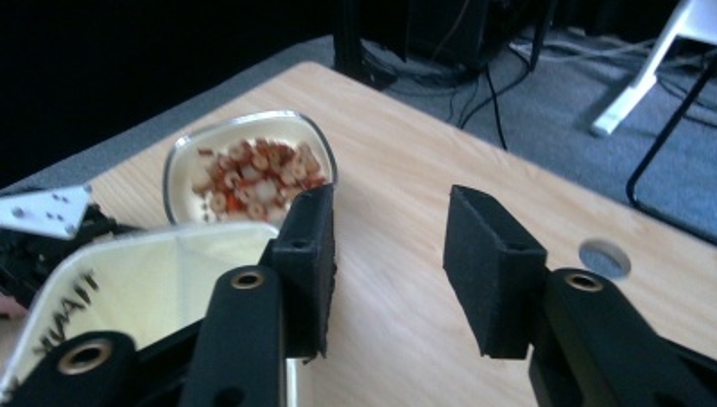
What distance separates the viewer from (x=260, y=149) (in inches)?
13.83

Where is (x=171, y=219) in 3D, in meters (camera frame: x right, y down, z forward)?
(-0.152, 0.013, 0.311)

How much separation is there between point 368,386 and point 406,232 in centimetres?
16.9

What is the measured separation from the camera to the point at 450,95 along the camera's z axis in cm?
162.8

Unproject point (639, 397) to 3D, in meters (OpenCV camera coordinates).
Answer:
(0.034, 0.024, 0.048)

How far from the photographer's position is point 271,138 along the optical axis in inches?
15.13

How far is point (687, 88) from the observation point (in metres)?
1.550

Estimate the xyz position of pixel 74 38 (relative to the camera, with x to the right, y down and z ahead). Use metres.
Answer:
(-0.777, -0.451, 1.039)

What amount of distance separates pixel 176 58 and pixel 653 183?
160.7 centimetres

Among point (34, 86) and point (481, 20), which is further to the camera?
point (481, 20)

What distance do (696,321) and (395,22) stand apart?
137.2cm

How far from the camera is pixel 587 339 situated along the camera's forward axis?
57mm

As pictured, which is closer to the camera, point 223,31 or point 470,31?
point 223,31

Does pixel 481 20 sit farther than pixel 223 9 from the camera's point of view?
Yes

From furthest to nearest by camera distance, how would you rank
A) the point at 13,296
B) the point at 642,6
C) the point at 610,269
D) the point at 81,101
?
the point at 642,6
the point at 81,101
the point at 610,269
the point at 13,296

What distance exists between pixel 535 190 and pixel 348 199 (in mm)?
225

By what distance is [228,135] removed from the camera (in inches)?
14.55

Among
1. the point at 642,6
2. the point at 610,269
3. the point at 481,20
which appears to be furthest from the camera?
the point at 642,6

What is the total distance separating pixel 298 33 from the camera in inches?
63.59

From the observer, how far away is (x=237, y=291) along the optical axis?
0.067 metres

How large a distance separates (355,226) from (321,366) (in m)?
0.158

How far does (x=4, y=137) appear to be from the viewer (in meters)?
1.025

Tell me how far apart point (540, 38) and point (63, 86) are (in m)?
1.584
